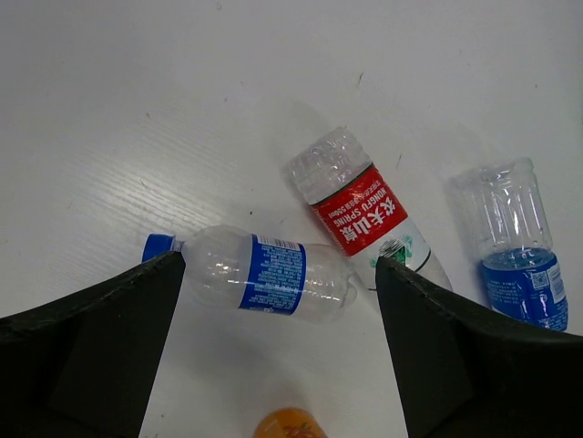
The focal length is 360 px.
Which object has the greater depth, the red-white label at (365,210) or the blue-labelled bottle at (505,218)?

blue-labelled bottle

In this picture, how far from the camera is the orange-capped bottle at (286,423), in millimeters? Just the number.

280

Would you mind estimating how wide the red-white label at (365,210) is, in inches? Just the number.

2.2

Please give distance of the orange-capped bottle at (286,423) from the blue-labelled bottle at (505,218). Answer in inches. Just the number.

10.5

